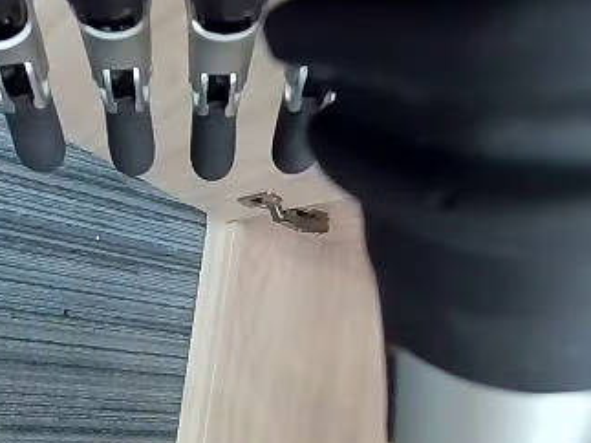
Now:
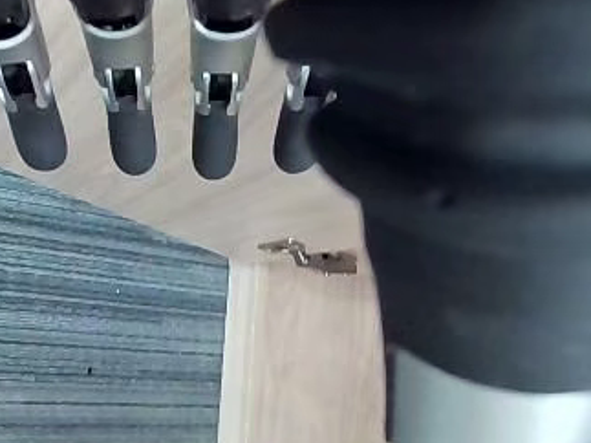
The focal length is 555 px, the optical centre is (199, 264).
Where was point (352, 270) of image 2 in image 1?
[324, 228]
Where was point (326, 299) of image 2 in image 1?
[298, 257]
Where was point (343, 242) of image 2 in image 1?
[316, 199]
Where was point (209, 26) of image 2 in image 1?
on the gripper
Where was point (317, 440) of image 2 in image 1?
[279, 394]
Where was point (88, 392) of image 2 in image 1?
[62, 333]
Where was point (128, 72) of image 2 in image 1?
on the gripper
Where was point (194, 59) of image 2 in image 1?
on the gripper
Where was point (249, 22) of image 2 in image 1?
on the gripper
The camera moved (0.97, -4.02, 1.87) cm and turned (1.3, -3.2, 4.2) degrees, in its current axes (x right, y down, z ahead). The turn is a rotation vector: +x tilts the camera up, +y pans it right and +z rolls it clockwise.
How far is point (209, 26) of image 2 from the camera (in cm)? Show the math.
Match in image 1: it moves with the camera, so can't triangulate
Depth ≈ 12.0 cm
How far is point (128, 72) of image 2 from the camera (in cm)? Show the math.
Match in image 1: it moves with the camera, so can't triangulate
Depth ≈ 13.8 cm
